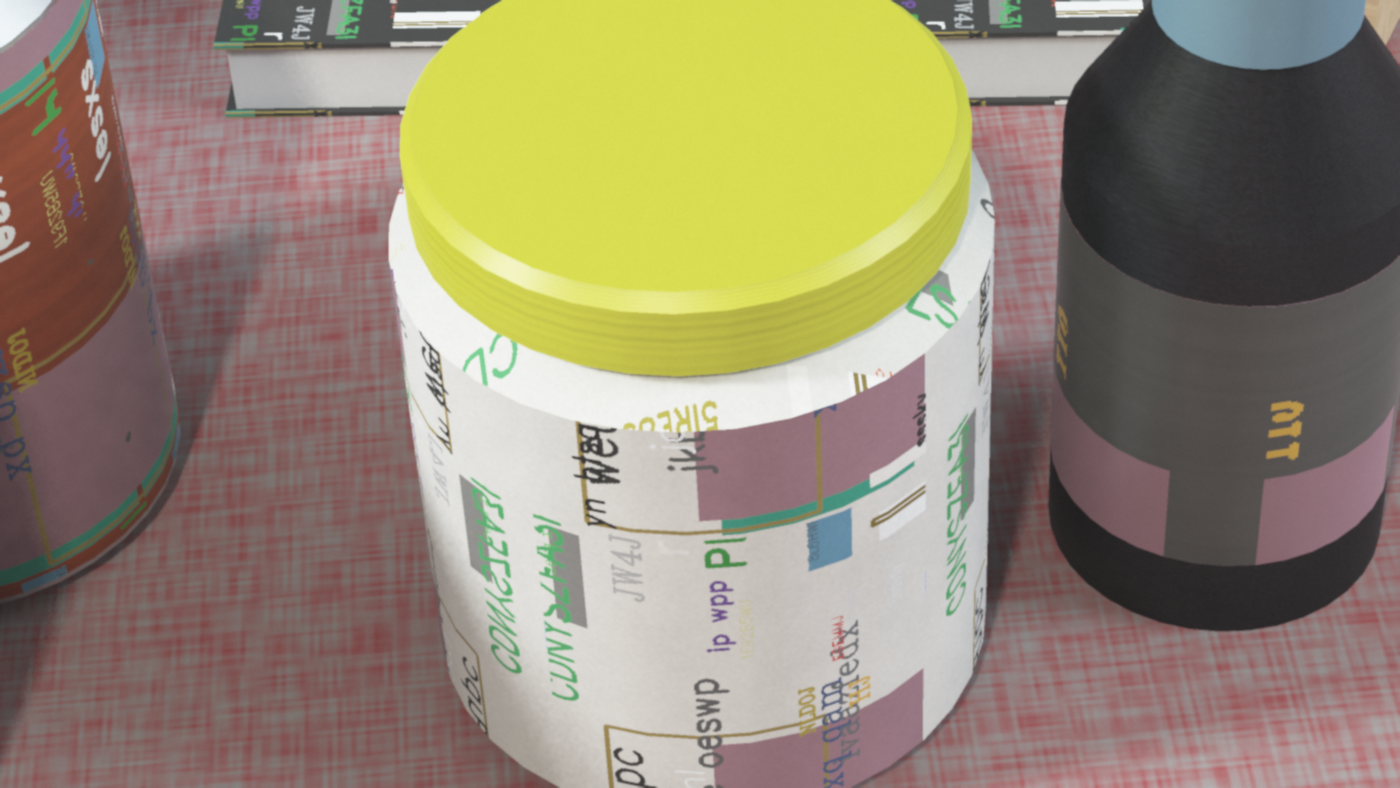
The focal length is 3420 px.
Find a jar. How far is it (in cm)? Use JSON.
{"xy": [699, 384], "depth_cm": 45.3}
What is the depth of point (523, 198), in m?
0.457
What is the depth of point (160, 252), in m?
0.615
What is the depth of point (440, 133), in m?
0.468
